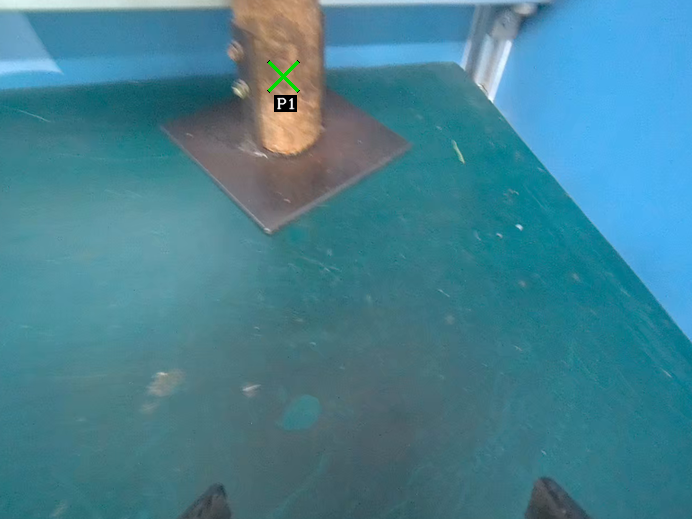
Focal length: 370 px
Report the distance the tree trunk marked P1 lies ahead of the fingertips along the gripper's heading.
Approx. 23.2 cm
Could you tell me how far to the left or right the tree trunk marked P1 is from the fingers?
6.4 cm to the left
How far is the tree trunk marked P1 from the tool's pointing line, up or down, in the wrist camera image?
10.3 cm up
